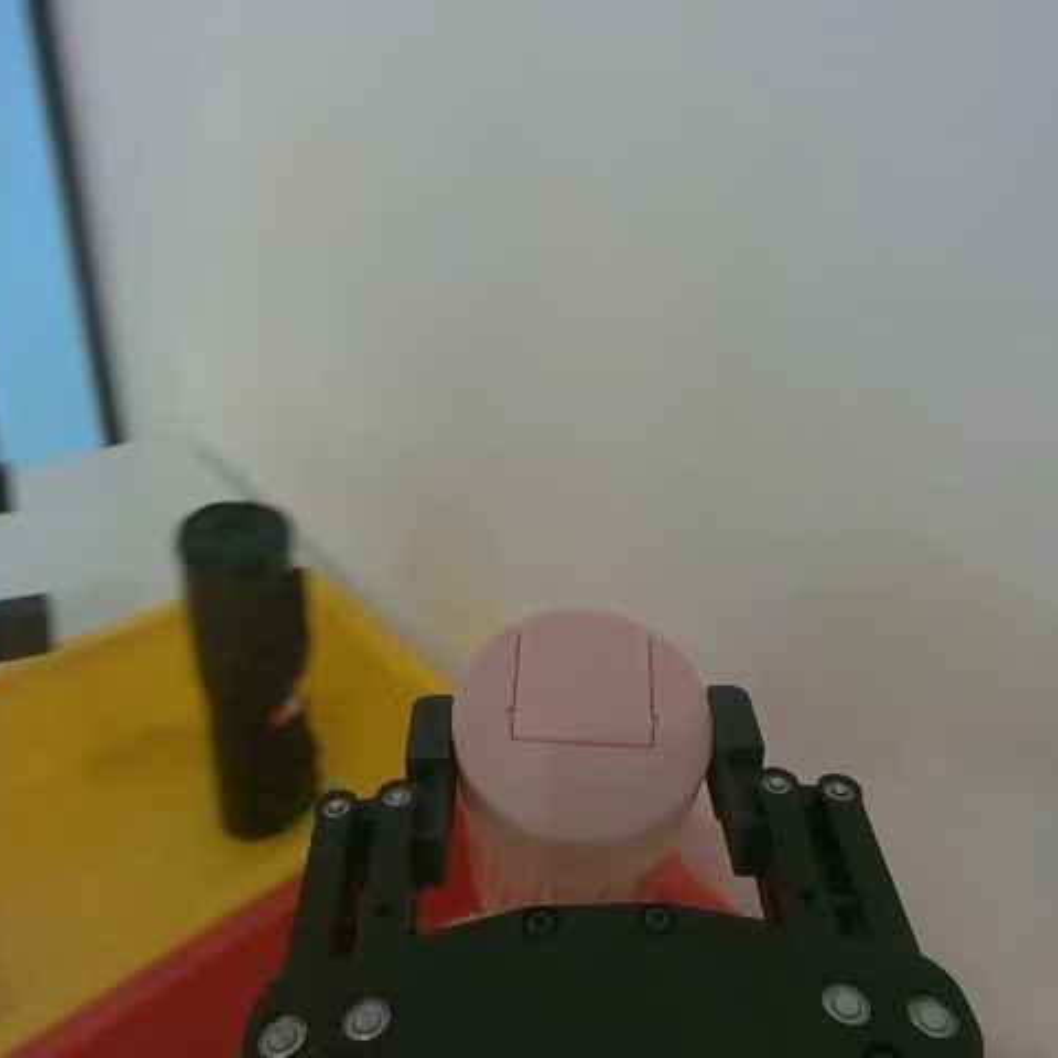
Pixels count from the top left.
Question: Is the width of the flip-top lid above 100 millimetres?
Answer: Nope

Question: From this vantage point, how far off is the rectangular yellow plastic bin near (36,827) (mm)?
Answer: 397 millimetres

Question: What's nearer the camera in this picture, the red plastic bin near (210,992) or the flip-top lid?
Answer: The flip-top lid

